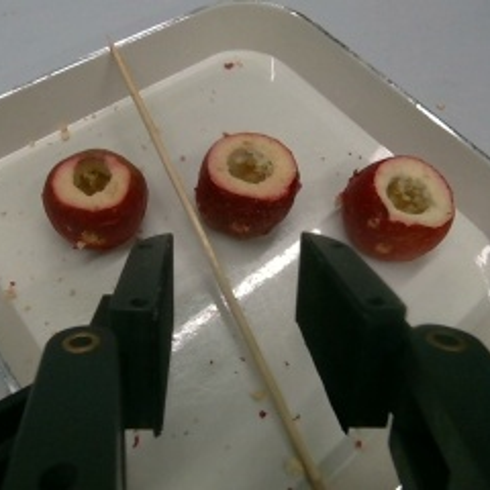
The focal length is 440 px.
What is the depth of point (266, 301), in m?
0.128
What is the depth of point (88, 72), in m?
0.150
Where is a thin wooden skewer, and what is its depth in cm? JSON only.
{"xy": [301, 446], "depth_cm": 11.0}
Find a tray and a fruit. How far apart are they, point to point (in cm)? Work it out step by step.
Tray: at (241, 68), depth ≈ 17.5 cm
Fruit: at (94, 194), depth ≈ 12.1 cm
Offset across the image ≈ 7.3 cm
Depth offset = 17.5 − 12.1 = 5.4 cm
Distance = √(offset across the image² + depth offset²) = √(7.3² + 5.4²) = 9.1 cm
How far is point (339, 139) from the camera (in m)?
0.161
